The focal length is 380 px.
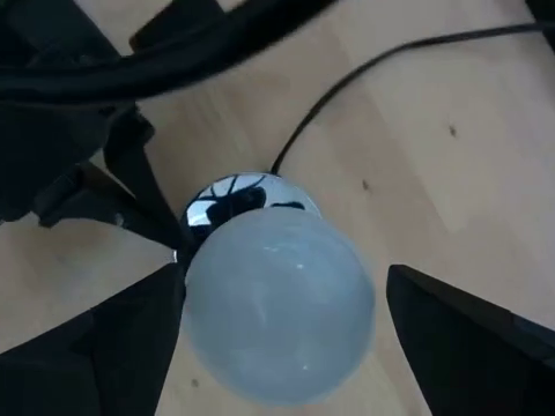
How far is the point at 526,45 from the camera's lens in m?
0.280

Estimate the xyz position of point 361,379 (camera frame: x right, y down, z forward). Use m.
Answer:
(0.059, 0.121, 0.267)

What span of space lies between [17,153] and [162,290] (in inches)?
3.08

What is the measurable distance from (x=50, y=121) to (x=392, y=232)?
0.732ft

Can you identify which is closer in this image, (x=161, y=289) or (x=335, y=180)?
(x=161, y=289)

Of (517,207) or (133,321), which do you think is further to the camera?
(517,207)

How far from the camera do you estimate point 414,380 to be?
27.2 cm

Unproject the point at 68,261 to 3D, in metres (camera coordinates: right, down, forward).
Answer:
(-0.139, 0.036, 0.239)

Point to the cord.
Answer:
[339, 86]

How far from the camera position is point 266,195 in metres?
0.238

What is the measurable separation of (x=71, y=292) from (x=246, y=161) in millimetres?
148

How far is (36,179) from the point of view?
125 millimetres

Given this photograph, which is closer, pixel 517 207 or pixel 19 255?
pixel 19 255

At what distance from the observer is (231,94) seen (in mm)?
256

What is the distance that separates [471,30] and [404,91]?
66mm

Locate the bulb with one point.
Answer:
(274, 302)

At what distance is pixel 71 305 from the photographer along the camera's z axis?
0.239m

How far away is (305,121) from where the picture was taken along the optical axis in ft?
0.861

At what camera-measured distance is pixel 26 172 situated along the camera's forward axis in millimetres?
122
